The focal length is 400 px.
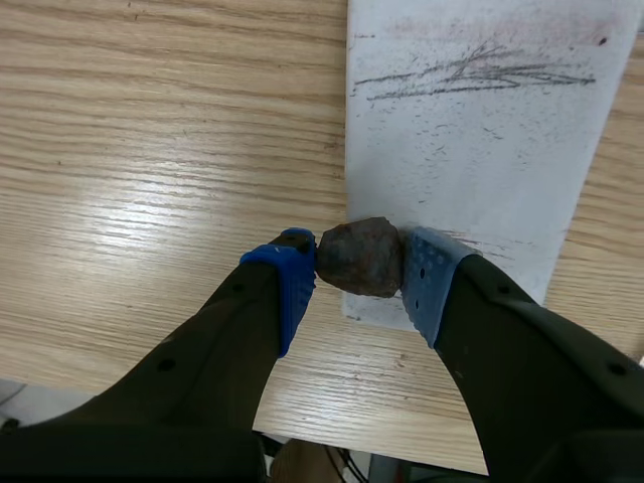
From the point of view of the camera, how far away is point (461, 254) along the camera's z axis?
111 mm

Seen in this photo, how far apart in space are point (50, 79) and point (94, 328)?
0.367ft

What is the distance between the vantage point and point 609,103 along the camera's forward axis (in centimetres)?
8.9

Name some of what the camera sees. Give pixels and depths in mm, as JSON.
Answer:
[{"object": "desk", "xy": [151, 152], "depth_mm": 133}, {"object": "white streak plate", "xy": [473, 152], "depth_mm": 99}, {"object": "mineral", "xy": [361, 256], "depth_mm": 128}]

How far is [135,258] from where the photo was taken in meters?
0.16

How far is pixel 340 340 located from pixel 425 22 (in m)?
0.11

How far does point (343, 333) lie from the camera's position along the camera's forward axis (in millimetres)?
156

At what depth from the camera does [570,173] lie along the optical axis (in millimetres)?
97

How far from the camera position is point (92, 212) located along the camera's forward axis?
0.495 ft

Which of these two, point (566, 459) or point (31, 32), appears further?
point (31, 32)

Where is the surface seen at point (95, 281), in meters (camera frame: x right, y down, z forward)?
(-0.100, 0.014, 0.170)

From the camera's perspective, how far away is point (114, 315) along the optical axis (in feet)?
0.58

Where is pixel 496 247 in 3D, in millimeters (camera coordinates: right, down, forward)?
(48, 0, 111)

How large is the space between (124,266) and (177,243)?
30 mm

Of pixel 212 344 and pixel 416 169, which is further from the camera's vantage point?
pixel 416 169

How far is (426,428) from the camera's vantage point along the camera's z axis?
0.573 ft

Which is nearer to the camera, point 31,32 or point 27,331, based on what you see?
point 31,32

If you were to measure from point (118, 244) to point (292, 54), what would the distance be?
3.99 inches
